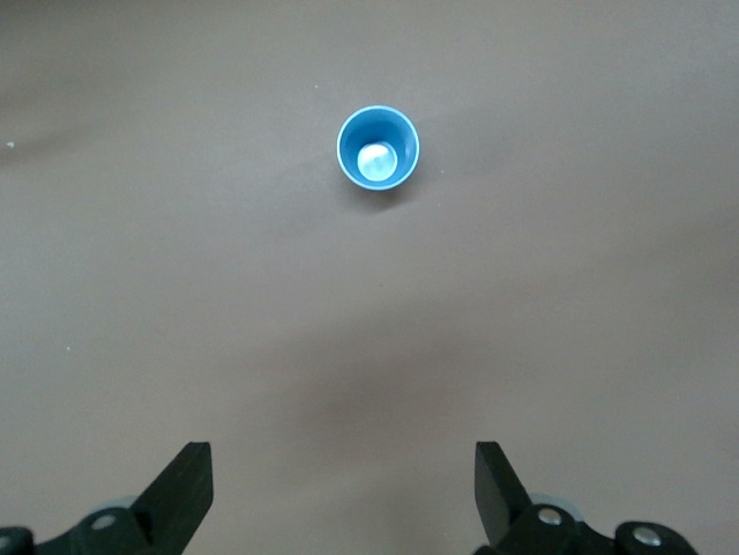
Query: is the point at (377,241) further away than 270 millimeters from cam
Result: yes
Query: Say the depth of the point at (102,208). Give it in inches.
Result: 20.6 inches
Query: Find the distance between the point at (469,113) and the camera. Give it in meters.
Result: 0.523 meters
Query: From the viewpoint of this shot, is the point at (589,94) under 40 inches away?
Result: yes
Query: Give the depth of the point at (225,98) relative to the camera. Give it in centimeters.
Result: 51.1 centimeters
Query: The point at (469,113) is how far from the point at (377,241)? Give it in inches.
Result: 7.2 inches
